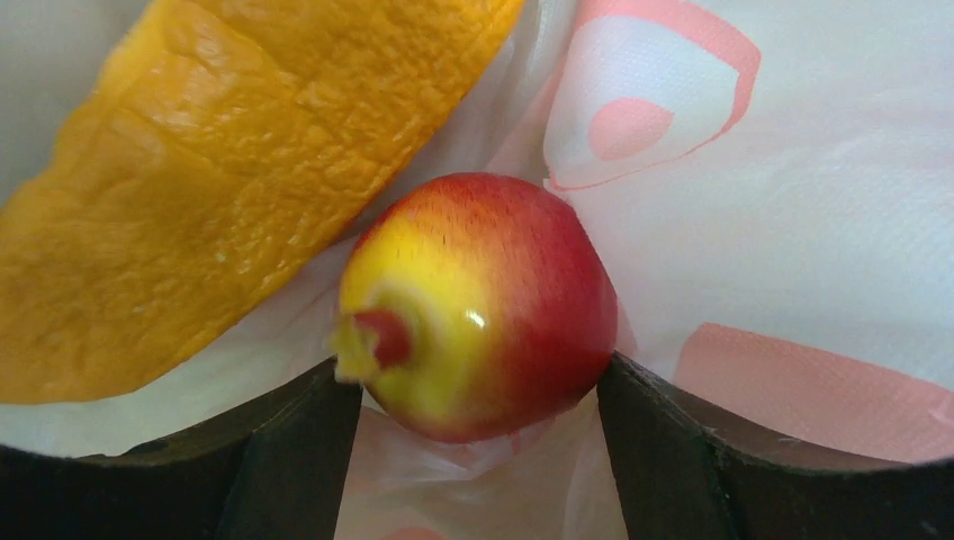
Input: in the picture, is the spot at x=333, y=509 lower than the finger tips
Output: Yes.
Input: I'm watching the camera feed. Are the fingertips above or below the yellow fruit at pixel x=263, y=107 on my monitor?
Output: The fingertips appear below the yellow fruit at pixel x=263, y=107 in the shot.
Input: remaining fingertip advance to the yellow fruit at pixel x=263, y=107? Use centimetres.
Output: Still 1.5 cm.
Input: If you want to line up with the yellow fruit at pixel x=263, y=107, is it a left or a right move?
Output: Easy: left.
